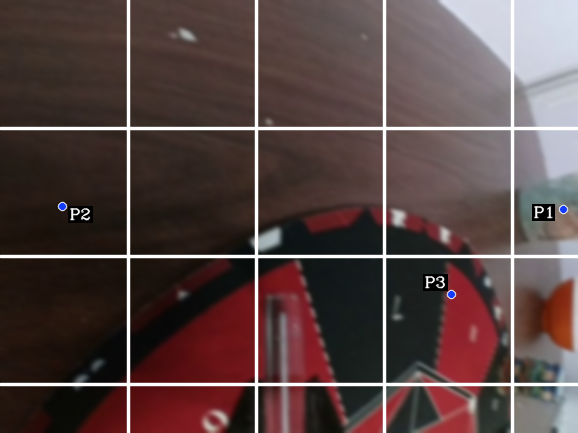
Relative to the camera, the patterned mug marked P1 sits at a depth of 333 millimeters.
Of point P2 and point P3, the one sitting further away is point P3.
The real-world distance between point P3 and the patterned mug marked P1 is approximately 246 millimeters.
